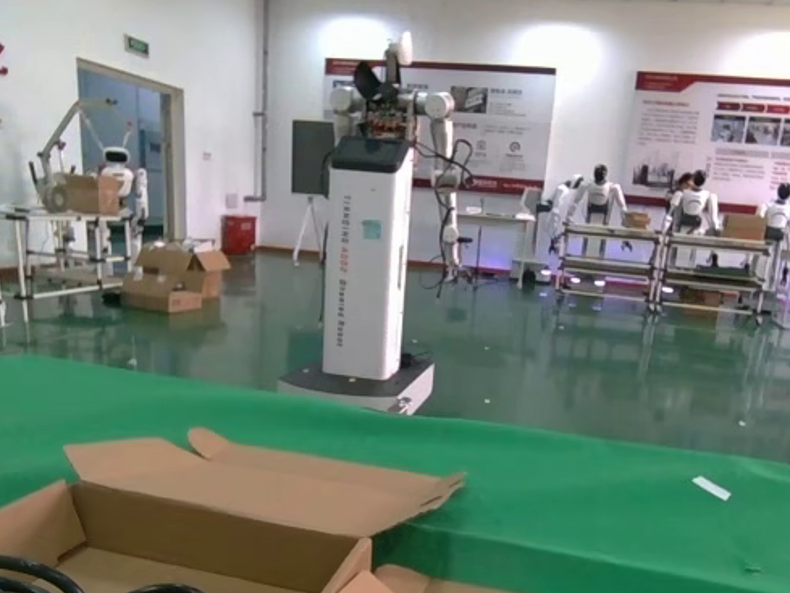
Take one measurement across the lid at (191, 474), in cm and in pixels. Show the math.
Actual size ≈ 29.9 cm
Edge pixels: (67, 454), (421, 511)
Size in pixels = √((421 − 67)² + (511 − 454)²) = 359 px
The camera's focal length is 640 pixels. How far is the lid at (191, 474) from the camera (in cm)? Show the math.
Depth = focal length × actual size / size in pixels = 640 × 29.9 / 359 = 53.3 cm
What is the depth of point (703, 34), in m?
5.895
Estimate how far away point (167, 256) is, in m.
4.880
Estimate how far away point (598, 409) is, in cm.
335.3
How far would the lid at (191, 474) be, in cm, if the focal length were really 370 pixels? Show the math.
Depth = focal length × actual size / size in pixels = 370 × 29.9 / 359 = 30.8 cm
